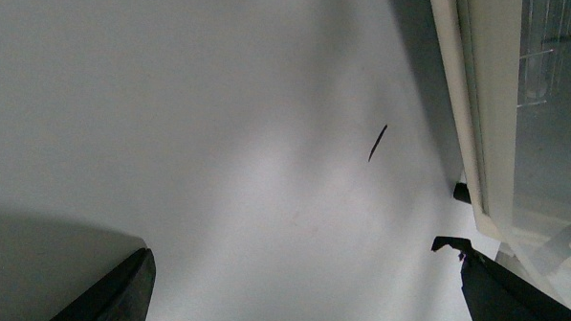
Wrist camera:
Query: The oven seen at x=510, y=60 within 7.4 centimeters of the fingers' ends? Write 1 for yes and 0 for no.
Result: 0
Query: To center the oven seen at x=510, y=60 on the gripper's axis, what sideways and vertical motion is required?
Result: right 8.8 centimeters and up 3.3 centimeters
